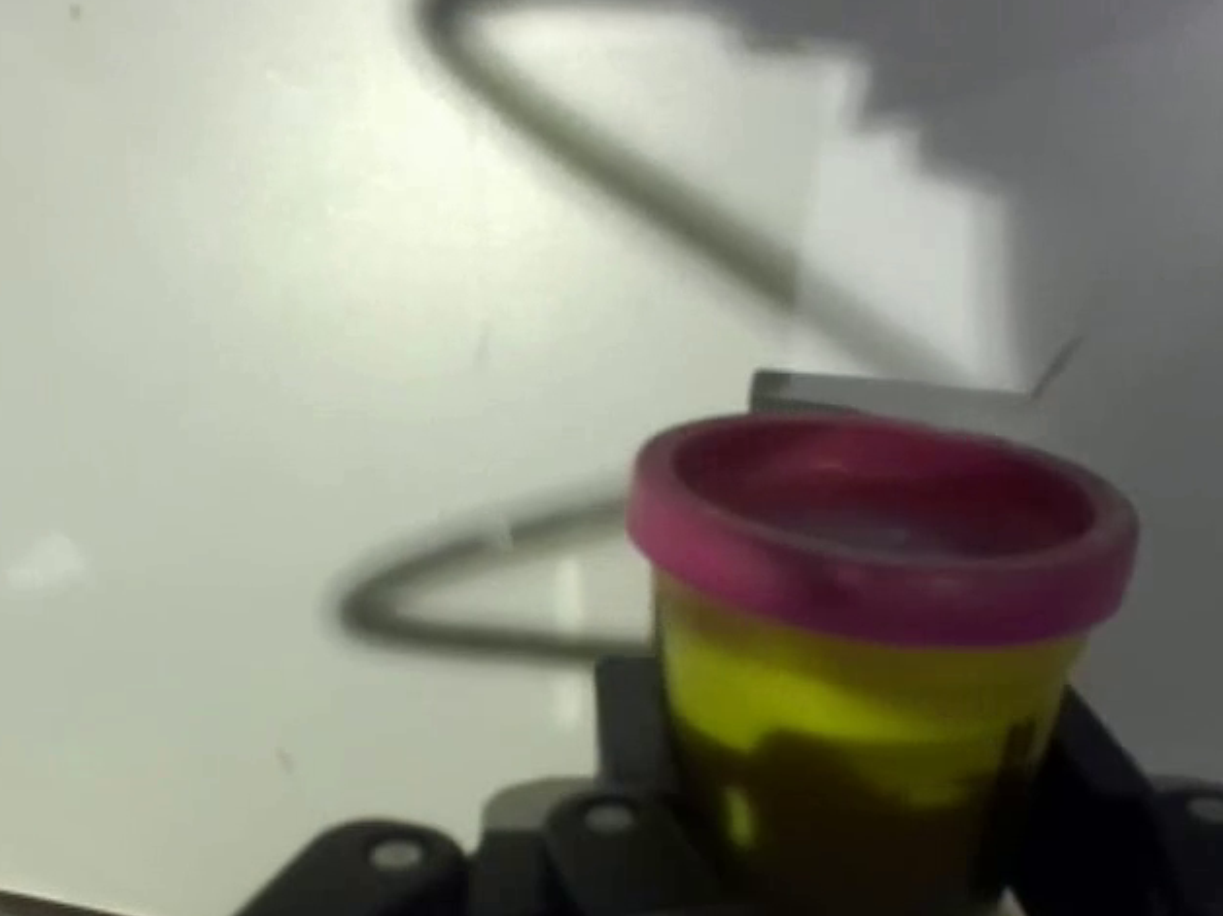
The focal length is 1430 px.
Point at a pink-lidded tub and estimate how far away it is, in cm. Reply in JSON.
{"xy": [879, 671], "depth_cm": 12.7}
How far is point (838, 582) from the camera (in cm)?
12.4
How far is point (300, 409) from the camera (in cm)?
19.9
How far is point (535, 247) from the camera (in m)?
0.19
